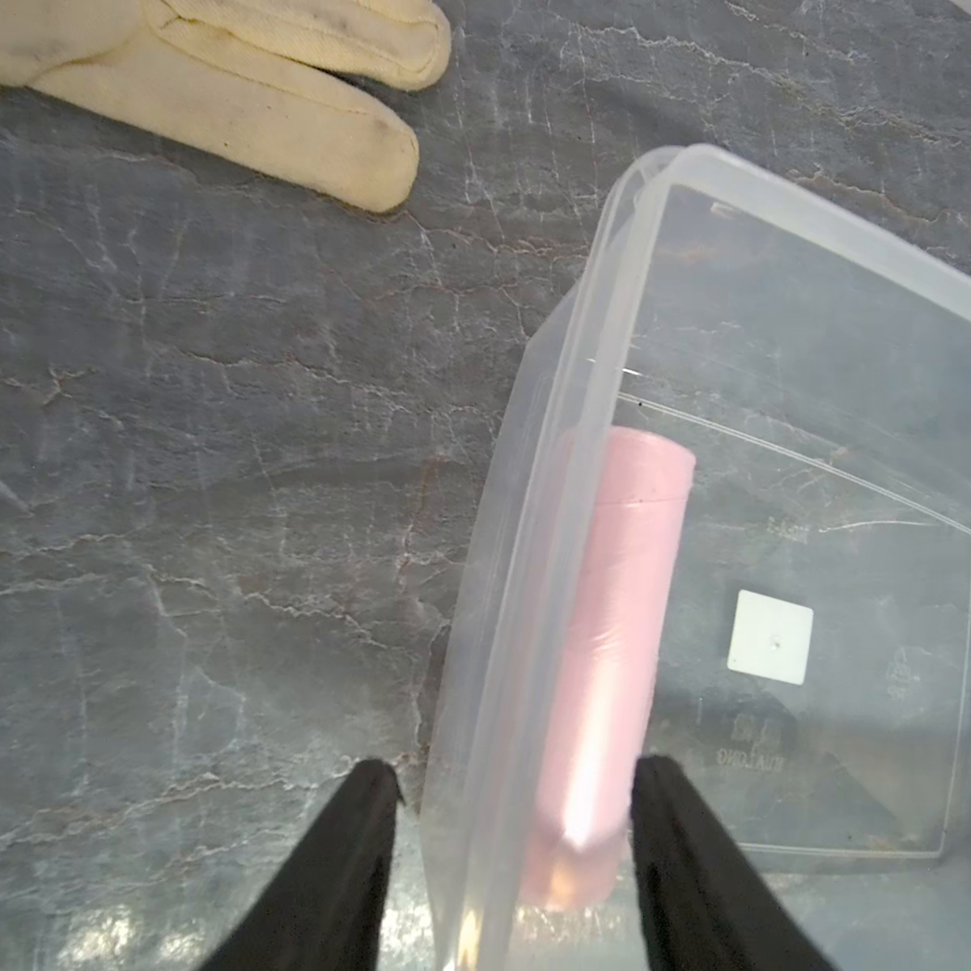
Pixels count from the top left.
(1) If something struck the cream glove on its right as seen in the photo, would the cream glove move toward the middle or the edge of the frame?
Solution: The edge
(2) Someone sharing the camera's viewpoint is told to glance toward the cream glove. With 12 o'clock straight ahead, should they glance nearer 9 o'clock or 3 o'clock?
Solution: 9 o'clock
